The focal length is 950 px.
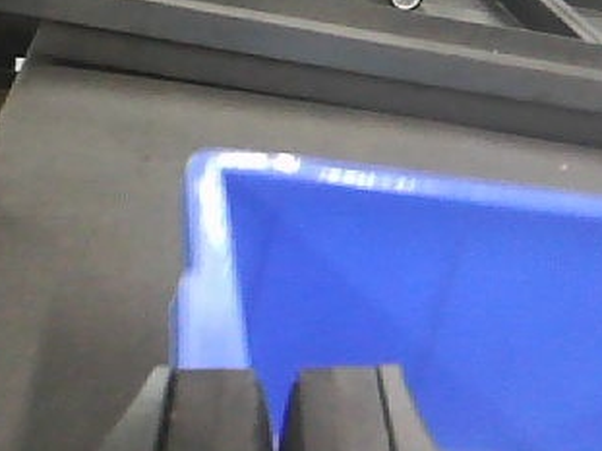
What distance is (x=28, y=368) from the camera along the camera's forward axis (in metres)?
0.58

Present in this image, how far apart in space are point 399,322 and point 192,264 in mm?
168

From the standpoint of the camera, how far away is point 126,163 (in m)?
0.82

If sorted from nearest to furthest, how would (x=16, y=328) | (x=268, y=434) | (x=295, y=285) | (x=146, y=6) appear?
(x=268, y=434)
(x=295, y=285)
(x=16, y=328)
(x=146, y=6)

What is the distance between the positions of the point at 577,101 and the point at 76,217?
559 millimetres

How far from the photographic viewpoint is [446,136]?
1001 millimetres

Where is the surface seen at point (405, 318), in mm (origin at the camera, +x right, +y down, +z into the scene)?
(55, 49, 512)

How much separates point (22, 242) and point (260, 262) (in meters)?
0.27

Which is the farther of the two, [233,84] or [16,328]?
[233,84]

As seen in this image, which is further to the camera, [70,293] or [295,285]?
[70,293]

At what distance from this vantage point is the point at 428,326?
1.696ft

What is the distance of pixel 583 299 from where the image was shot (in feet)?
1.71

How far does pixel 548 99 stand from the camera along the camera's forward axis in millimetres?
1016

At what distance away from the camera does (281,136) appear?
931mm

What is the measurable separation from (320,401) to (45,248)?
0.61 meters

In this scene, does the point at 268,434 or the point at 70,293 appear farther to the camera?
the point at 70,293

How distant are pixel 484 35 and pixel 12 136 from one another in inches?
26.25

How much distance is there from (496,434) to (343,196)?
17.7cm

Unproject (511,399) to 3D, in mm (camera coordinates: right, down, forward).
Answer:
(116, 96, 545)

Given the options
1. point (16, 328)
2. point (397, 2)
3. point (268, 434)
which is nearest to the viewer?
point (268, 434)

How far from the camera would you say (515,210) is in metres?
0.49

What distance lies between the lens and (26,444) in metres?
0.52

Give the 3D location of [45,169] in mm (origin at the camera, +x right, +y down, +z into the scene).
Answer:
(-215, -47, 793)
